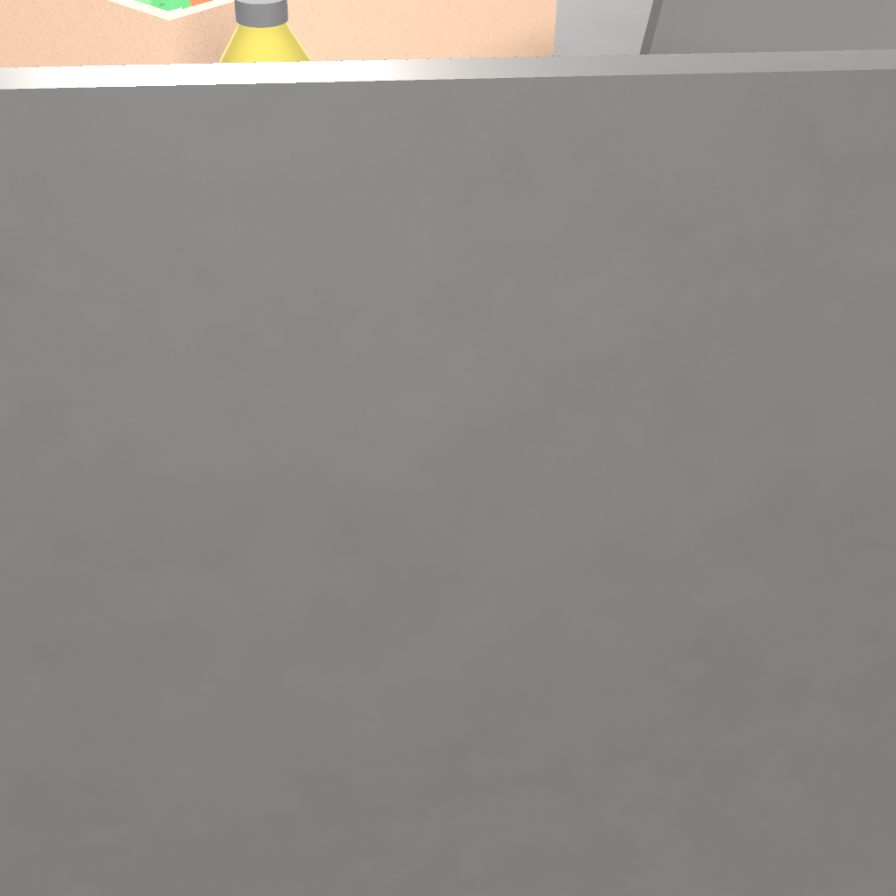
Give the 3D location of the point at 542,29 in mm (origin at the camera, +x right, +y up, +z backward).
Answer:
(78, 348, -982)

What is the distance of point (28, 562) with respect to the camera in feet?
1.62

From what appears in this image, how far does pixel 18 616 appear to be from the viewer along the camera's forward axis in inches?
20.13

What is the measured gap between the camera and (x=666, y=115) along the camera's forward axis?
408mm

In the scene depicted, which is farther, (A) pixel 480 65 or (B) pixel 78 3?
(B) pixel 78 3

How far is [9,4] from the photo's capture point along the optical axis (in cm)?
78.5

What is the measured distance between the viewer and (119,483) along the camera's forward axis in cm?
47.5

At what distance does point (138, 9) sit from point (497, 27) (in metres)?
0.33

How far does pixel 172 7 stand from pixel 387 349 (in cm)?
58.5

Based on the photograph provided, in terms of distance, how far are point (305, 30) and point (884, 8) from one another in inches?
15.65

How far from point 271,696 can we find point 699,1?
0.64 metres

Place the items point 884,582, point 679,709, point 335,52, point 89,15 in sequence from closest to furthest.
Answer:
point 884,582
point 679,709
point 89,15
point 335,52

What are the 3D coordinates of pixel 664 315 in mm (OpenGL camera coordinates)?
(84, 51, -458)

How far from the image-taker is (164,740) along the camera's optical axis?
0.57 m

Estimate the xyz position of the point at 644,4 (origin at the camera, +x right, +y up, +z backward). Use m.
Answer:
(0.188, 0.424, -1.131)

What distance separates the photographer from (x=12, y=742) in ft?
1.83

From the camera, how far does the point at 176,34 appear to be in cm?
69.5

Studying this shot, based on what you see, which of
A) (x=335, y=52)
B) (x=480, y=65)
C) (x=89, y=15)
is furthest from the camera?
(x=335, y=52)

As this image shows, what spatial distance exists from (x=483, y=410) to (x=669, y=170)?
11.9cm

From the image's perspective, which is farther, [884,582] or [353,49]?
[353,49]

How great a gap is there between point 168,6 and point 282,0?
285mm

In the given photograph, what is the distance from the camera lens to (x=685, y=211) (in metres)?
0.43
